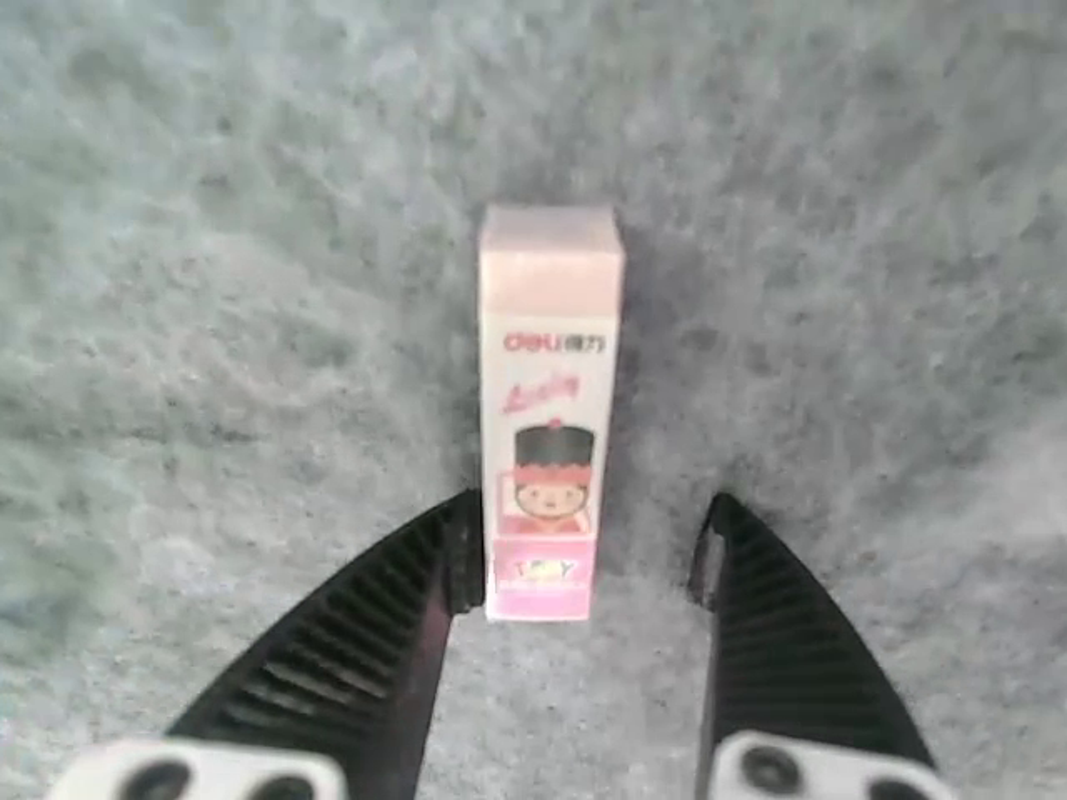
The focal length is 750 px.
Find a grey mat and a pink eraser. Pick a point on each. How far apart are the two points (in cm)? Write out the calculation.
Grey mat: pixel (200, 249), depth ~ 9.9 cm
Pink eraser: pixel (551, 402), depth ~ 8.9 cm
Offset across the image ~ 5.0 cm
Depth offset = 9.9 - 8.9 = 1.0 cm
Total distance = sqrt(offset across the image**2 + depth offset**2) = sqrt(5.0**2 + 1.0**2) = 5.1 cm
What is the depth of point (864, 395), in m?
0.107
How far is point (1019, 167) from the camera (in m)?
0.090
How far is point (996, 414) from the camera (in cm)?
10.8
